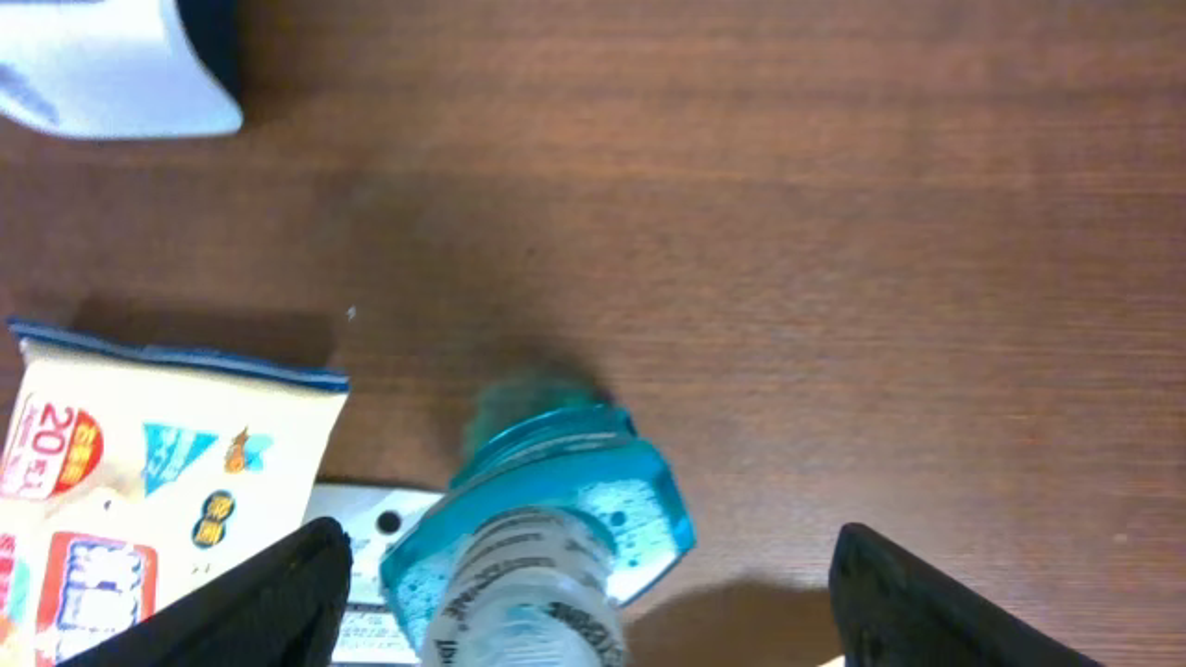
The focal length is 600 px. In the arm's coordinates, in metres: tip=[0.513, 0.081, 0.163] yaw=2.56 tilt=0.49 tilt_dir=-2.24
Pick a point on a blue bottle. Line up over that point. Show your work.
Blue bottle: pixel (595, 501)
Spot straight below the gripper: (575, 468)
Error right in the picture ≈ 0.006 m
Error up in the picture ≈ -0.009 m
Picture right, in the arm's axes = (cos(yaw), sin(yaw)) = (cos(2.56), sin(2.56)) = (-0.836, 0.549)
Picture up, in the arm's axes = (-sin(yaw), cos(yaw)) = (-0.549, -0.836)
Move = error right × picture right + error up × picture up = 0.006 × (-0.836, 0.549) + (-0.009) × (-0.549, -0.836) = (0.000, 0.011) m
Target = tip + move = (0.513, 0.081) + (0.000, 0.011) = (0.513, 0.092) m
Distance to move = √(0.000² + 0.011²) = 0.011 m
Already lined up (within 0.02 m)? 0.011 < 0.02, so yes
